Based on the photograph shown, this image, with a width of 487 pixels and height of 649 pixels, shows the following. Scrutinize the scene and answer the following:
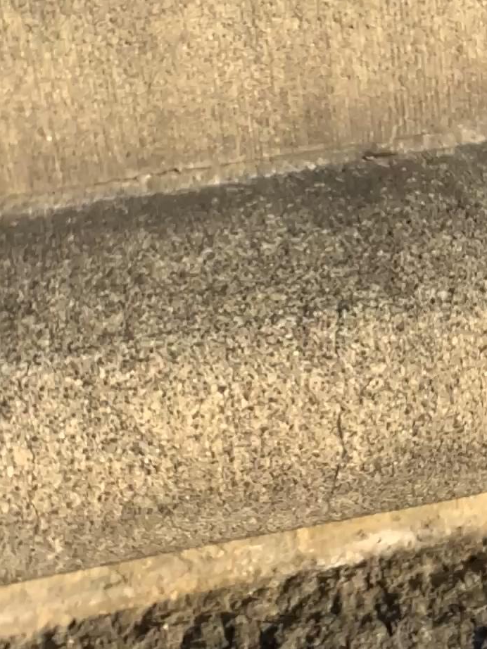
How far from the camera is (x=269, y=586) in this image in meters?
0.86

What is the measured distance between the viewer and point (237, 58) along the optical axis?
0.82m

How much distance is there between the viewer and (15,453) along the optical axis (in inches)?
25.5

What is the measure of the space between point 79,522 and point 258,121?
13.4 inches

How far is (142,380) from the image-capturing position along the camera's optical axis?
665 millimetres

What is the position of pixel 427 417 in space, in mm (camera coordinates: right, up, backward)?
(109, -55, -669)

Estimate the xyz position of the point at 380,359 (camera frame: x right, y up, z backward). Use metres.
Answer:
(0.08, -0.02, -0.67)

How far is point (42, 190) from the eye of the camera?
33.1 inches

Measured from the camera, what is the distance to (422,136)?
0.87 metres

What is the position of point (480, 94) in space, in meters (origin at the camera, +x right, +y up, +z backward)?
(0.18, 0.18, -0.86)

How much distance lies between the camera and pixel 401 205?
2.59 feet

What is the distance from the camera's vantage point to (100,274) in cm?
75

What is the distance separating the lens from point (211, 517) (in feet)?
2.21
